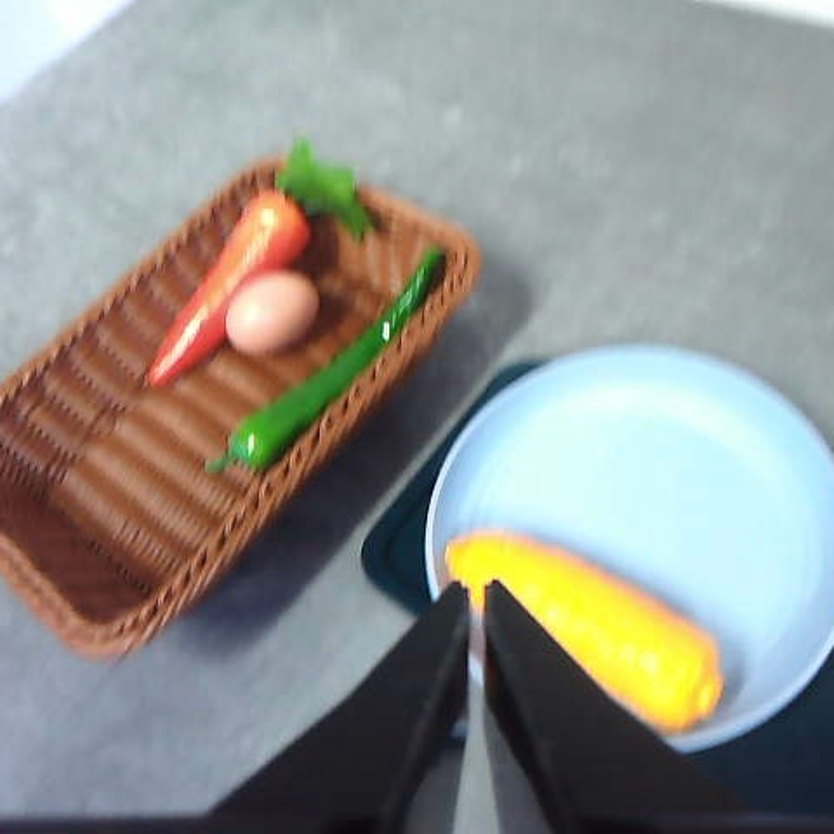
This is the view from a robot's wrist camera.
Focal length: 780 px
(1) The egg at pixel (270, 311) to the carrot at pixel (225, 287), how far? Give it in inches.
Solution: about 1.5 in
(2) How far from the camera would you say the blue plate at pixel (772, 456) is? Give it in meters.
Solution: about 0.395 m
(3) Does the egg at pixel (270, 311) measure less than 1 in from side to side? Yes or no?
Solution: no
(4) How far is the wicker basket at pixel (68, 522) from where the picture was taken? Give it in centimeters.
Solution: about 45.9 cm
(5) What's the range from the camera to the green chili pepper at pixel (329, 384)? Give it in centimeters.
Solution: about 44.4 cm
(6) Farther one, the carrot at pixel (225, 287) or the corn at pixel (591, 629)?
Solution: the carrot
